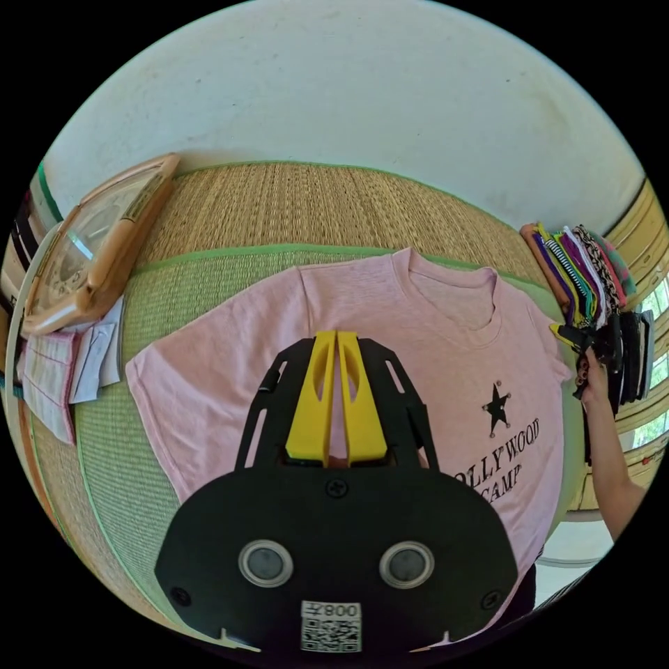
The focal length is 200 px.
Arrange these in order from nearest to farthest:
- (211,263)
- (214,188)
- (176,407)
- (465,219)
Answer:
(176,407)
(211,263)
(214,188)
(465,219)

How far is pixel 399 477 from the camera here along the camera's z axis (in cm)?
4.9

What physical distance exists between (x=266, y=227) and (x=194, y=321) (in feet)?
0.593

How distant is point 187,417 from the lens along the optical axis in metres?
0.164

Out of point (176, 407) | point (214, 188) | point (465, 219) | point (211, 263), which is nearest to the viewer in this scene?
point (176, 407)

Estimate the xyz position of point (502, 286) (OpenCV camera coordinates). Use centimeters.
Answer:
(38.4, -12.6, 35.3)

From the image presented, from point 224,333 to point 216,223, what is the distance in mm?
206

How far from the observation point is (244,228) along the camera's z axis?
10.22 inches

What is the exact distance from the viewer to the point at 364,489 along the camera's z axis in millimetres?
47

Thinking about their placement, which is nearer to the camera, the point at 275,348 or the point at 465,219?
the point at 275,348

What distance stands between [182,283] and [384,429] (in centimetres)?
29.4

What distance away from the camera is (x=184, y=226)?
0.241 metres

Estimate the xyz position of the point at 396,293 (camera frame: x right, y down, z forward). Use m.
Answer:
(0.081, -0.066, 0.263)

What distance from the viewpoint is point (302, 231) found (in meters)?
0.277

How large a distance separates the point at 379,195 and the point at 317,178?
0.465 ft

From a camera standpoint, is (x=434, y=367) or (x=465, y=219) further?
(x=465, y=219)

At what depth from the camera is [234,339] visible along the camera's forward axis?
20.2 cm

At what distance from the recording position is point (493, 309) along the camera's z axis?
317 millimetres

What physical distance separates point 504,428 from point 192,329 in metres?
0.479

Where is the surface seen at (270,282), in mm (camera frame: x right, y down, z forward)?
(-85, -72, 231)

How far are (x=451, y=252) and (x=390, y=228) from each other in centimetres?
14.2

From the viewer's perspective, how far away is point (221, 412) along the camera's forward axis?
175 millimetres

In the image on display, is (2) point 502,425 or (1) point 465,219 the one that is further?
(1) point 465,219
